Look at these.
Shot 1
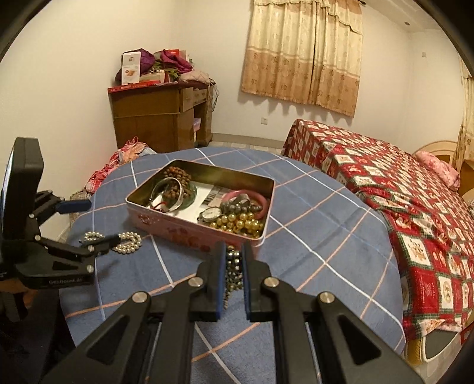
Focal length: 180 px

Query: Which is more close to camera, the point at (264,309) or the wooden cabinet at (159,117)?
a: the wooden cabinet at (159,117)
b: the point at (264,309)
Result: b
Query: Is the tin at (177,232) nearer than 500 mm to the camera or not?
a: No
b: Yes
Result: b
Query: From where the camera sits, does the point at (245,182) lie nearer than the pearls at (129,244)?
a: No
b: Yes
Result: a
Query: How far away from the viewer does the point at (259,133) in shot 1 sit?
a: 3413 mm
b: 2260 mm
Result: b
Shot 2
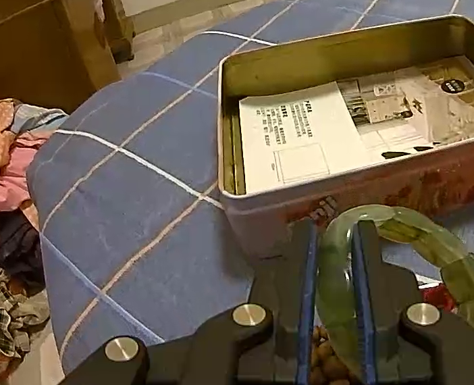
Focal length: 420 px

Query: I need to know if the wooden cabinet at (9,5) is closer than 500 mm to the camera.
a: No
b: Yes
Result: a
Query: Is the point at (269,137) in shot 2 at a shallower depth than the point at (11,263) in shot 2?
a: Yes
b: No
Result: a
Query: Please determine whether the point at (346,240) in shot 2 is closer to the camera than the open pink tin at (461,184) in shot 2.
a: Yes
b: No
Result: a
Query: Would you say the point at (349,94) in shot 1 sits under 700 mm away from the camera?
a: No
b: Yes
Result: a
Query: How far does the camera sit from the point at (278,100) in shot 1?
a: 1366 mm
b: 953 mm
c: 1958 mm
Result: c
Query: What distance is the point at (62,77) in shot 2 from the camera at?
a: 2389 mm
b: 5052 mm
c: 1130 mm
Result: c
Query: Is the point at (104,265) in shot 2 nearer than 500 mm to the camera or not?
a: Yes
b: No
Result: a
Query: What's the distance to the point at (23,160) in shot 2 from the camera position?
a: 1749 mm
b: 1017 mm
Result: b
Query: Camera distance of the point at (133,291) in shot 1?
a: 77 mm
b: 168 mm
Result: b
